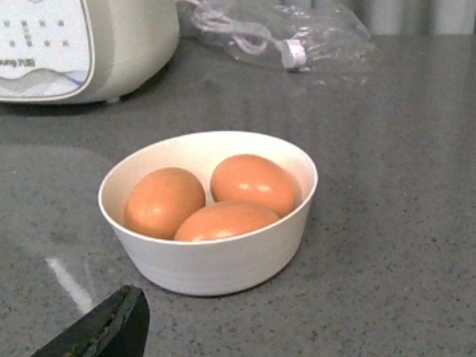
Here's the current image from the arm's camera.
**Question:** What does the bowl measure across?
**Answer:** 103 millimetres

